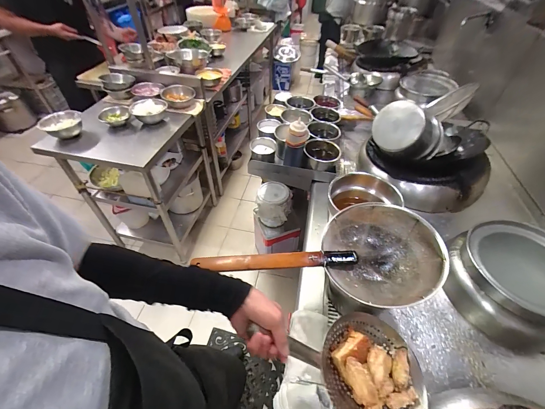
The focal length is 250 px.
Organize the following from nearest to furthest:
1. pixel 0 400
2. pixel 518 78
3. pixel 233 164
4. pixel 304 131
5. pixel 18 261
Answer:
pixel 0 400 → pixel 18 261 → pixel 304 131 → pixel 518 78 → pixel 233 164

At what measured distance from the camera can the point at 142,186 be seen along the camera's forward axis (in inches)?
49.31

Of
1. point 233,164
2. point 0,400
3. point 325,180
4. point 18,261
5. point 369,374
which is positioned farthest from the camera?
point 233,164

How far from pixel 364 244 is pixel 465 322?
404mm

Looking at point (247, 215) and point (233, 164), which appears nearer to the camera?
point (247, 215)

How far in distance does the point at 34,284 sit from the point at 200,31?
8.766 feet

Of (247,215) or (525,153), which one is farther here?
(247,215)

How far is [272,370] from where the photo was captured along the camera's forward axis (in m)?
1.285

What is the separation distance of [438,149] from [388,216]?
0.496m

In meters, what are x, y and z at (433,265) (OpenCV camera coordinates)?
(0.396, 0.149, 0.623)

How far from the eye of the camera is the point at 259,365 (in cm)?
130.3

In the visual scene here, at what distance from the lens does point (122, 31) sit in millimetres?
1676

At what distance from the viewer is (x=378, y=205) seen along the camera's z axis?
728mm

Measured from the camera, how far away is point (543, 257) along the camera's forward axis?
70.7 centimetres

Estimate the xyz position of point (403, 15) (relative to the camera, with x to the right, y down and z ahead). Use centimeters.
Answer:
(99.3, -143.9, 192.3)

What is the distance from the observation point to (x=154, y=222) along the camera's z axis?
1649 millimetres

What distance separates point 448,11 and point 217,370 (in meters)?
2.445

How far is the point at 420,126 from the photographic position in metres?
0.853

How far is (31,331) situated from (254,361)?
134.8cm

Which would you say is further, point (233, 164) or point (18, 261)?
point (233, 164)

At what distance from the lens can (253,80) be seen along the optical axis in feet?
8.592

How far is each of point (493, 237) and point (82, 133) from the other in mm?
1680

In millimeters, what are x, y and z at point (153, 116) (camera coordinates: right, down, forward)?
(-594, -437, 1263)
